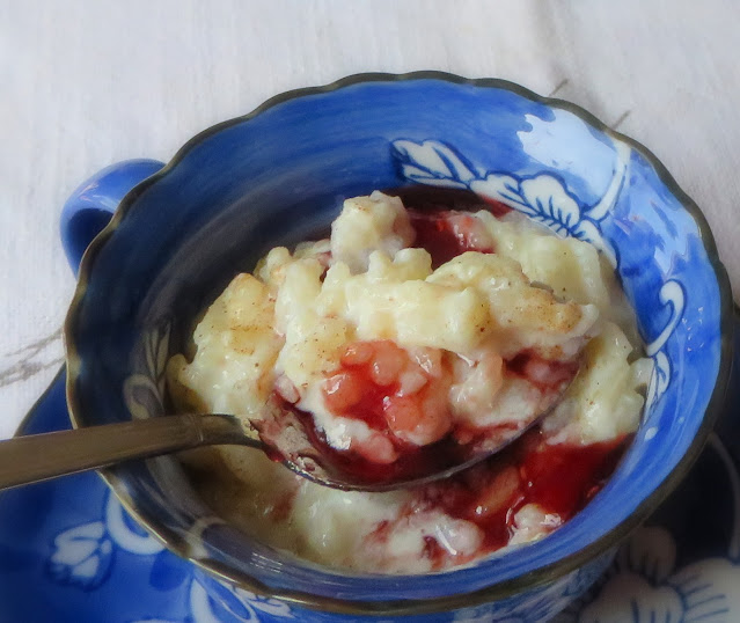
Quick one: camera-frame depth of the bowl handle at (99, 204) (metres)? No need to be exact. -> Around 0.19 m.
